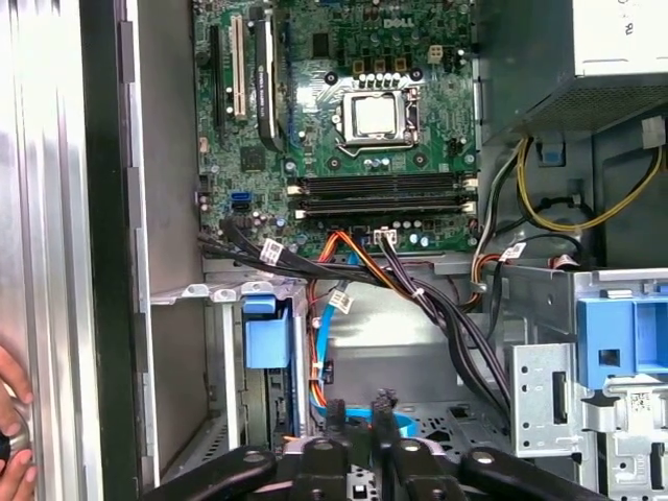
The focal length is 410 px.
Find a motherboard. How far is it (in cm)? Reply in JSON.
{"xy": [335, 103], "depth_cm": 36.4}
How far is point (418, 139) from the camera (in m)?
0.360
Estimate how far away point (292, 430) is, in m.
0.237
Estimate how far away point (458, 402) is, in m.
0.383
